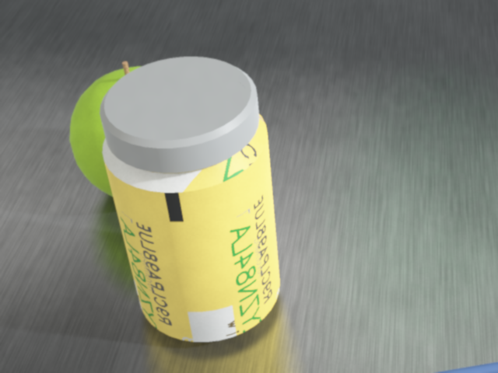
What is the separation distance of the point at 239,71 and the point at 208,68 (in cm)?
1.3

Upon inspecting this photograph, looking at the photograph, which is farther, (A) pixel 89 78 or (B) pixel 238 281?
(A) pixel 89 78

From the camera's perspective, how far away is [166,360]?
1.143ft

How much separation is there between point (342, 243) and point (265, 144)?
0.101m

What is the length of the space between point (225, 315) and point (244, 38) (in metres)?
0.261

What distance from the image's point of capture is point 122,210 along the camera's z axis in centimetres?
31.5

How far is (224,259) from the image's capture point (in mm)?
318

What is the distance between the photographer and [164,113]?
0.296 metres

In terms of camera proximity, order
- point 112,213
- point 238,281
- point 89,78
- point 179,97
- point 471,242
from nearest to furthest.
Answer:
point 179,97, point 238,281, point 471,242, point 112,213, point 89,78

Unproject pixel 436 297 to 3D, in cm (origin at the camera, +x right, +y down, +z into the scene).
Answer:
(8.3, 4.9, 36.3)

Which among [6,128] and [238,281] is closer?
[238,281]

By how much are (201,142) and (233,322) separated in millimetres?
93

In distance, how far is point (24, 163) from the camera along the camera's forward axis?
463mm

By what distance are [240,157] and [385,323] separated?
0.108 metres

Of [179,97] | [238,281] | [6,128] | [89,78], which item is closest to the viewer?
[179,97]

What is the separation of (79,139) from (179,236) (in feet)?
0.374

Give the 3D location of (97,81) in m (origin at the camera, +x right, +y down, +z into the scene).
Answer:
(-0.075, -0.052, 0.408)

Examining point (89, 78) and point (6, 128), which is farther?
point (89, 78)

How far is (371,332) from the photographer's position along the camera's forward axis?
0.351 metres

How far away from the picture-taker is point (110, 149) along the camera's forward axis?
0.303 m

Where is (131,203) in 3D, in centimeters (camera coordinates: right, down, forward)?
(-4.4, 0.6, 30.5)

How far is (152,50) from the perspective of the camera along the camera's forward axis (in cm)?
54.7

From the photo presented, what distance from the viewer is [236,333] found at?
0.347 meters
